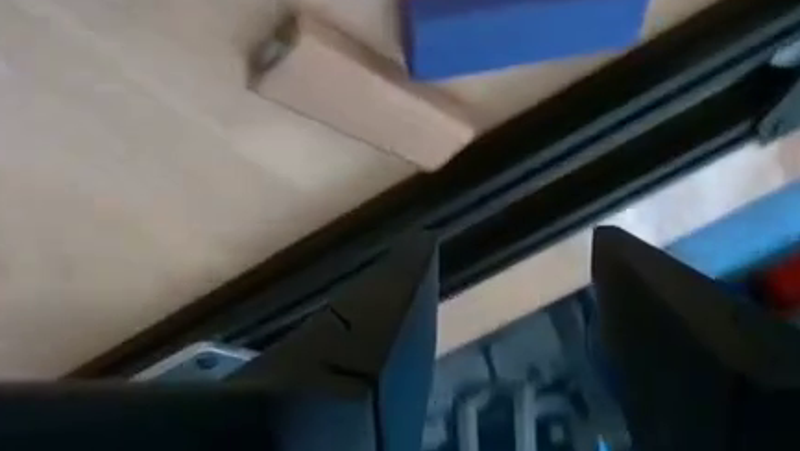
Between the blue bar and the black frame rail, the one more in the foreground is the blue bar.
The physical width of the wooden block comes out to 2.9 cm.
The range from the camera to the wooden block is 18.2 cm.
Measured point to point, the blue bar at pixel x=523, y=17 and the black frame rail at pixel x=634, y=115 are 7.4 cm apart.
